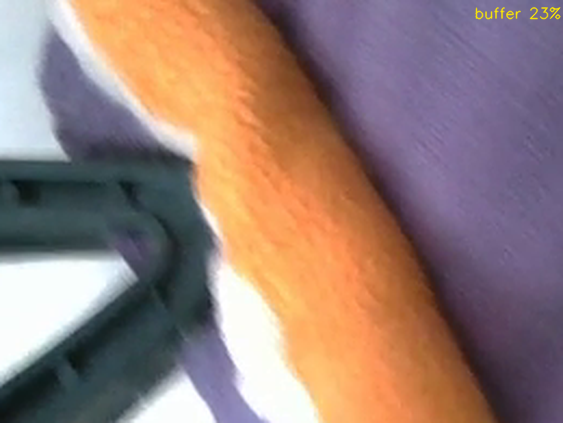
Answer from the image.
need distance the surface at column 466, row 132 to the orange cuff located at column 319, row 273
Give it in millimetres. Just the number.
24
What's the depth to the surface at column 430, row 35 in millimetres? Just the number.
101
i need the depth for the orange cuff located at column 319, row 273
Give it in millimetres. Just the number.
93
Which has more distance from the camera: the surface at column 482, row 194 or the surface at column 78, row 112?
surface at column 78, row 112
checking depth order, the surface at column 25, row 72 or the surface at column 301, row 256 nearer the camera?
surface at column 301, row 256
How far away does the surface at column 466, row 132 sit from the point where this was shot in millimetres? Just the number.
98
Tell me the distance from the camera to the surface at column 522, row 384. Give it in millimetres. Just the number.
96
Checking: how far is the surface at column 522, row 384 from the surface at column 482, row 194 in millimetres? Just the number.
23
